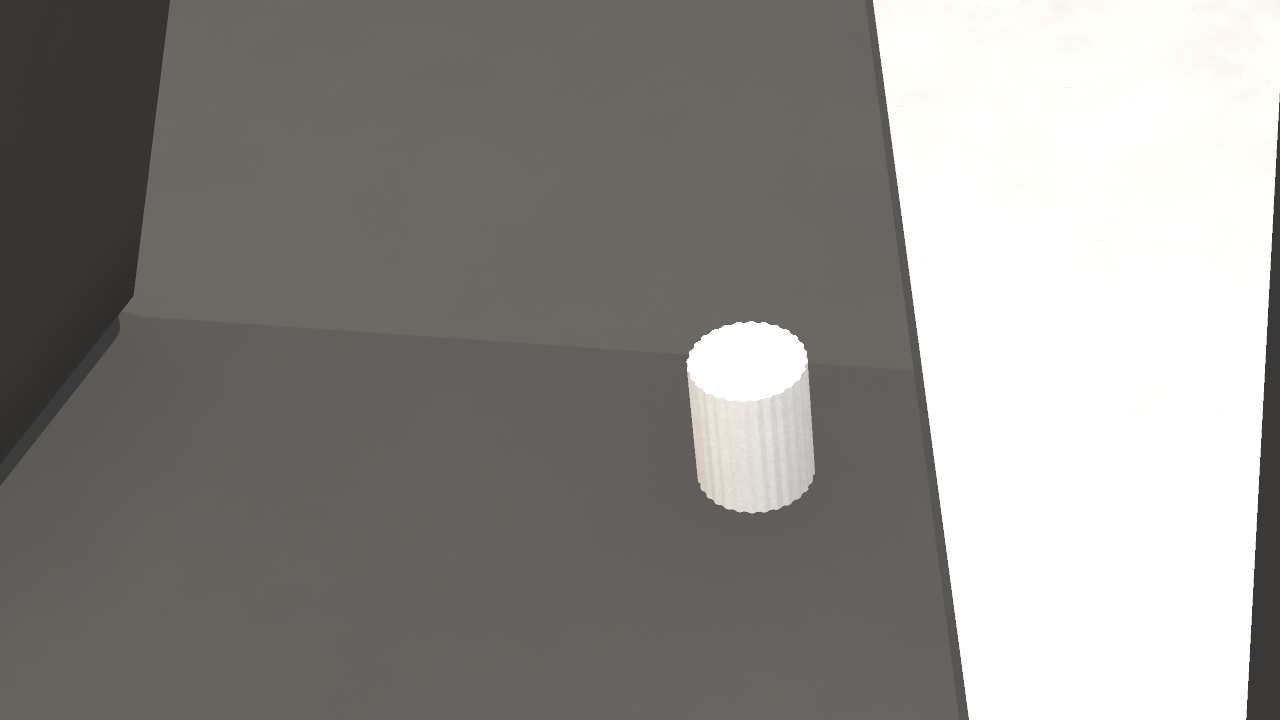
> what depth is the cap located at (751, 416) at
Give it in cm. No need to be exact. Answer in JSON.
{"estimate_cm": 66}
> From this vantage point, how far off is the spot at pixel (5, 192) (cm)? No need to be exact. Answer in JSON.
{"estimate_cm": 63}
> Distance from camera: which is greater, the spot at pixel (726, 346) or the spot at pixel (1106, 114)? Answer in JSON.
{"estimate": "spot at pixel (1106, 114)"}
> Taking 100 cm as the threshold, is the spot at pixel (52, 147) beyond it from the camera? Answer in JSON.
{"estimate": false}
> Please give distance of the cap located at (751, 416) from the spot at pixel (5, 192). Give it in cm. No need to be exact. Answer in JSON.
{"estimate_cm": 15}
